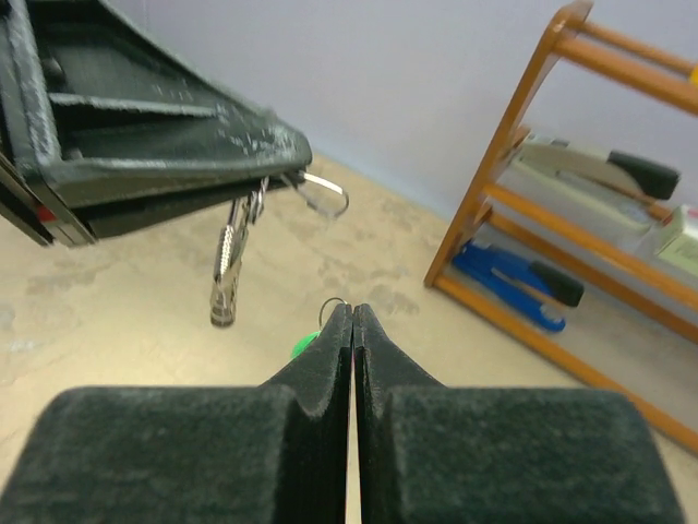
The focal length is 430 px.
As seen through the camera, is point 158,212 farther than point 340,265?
No

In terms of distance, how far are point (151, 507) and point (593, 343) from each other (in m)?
0.580

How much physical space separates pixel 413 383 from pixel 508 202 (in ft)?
1.183

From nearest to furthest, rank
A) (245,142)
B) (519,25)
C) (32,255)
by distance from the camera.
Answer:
1. (245,142)
2. (32,255)
3. (519,25)

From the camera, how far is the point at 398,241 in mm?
572

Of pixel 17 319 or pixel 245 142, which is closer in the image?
pixel 245 142

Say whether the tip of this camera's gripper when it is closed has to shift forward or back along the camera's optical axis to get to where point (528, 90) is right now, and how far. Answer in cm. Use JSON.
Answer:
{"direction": "forward", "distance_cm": 18.7}

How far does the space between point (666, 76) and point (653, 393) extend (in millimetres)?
359

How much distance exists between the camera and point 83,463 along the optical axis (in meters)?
0.031

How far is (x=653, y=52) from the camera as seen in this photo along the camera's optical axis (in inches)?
13.96

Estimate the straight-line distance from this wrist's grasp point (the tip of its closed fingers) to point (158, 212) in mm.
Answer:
77

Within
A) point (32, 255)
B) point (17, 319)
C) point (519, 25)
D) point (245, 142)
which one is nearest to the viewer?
point (245, 142)

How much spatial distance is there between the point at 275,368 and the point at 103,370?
149mm

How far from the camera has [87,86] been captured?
0.130 meters

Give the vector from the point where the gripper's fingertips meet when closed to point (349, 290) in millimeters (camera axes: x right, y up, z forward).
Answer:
(-7, -11, 345)

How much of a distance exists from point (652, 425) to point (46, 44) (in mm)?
568

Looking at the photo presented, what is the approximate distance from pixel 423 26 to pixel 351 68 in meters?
0.119

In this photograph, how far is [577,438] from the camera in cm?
3.2

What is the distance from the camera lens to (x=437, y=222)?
621 millimetres

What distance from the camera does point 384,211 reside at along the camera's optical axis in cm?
61.0

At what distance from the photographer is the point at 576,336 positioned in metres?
0.519

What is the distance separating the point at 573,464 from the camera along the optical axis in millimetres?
31

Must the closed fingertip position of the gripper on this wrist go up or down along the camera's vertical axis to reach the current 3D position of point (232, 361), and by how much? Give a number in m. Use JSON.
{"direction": "down", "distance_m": 0.073}

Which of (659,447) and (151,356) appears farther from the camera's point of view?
(659,447)

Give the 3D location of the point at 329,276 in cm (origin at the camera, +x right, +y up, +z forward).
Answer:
(-3.1, -1.1, 50.3)

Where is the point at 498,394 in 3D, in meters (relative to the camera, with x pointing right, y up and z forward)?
(0.011, -0.010, 0.034)

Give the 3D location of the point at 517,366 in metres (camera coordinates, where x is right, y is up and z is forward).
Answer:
(0.178, -0.109, 0.472)
